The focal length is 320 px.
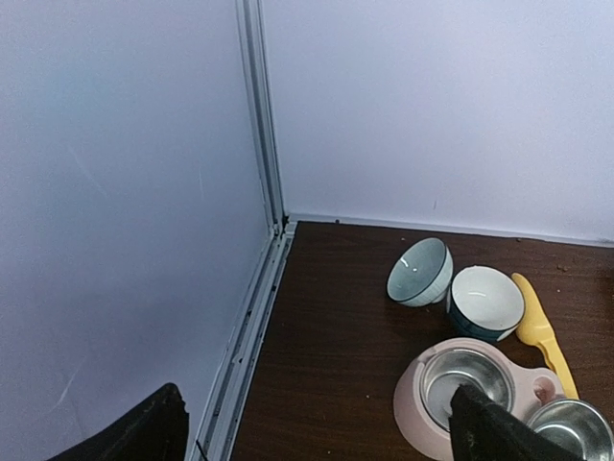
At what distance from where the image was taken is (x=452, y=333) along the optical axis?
42.4cm

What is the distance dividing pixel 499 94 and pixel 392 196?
272 millimetres

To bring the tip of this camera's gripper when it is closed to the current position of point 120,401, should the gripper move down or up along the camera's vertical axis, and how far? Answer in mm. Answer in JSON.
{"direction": "down", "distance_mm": 90}

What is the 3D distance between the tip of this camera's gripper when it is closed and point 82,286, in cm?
20.1

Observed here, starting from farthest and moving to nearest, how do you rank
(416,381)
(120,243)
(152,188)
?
(416,381)
(152,188)
(120,243)

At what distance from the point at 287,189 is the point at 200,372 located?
377 millimetres

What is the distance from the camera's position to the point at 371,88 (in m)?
0.472

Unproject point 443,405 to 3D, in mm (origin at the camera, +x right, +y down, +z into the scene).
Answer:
(155, 199, 335)

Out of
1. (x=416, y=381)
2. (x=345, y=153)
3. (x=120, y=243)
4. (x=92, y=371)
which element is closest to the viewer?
(x=92, y=371)

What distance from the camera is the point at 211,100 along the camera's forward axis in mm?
365

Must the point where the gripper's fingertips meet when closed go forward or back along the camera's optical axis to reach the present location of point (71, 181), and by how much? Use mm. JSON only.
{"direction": "forward", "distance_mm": 83}

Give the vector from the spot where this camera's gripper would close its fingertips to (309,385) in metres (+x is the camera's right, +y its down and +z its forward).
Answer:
(-0.008, 0.132, 0.291)

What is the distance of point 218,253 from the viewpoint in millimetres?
429

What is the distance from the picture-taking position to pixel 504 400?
0.994ft

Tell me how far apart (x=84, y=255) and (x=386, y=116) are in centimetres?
46.8

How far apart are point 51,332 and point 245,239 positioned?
374mm

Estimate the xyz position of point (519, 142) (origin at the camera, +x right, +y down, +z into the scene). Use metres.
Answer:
(0.359, -0.172, 0.473)

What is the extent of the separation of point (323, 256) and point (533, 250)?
417mm

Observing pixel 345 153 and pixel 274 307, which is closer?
pixel 274 307

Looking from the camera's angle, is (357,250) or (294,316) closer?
(294,316)

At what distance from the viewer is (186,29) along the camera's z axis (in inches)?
11.01

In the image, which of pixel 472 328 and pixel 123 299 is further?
pixel 472 328

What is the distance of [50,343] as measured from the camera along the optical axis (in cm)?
16.0

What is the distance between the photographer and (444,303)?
463 mm

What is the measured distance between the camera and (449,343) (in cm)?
36.1

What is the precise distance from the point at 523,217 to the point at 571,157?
159 mm

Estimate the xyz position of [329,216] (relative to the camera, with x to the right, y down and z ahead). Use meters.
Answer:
(0.029, -0.047, 0.639)
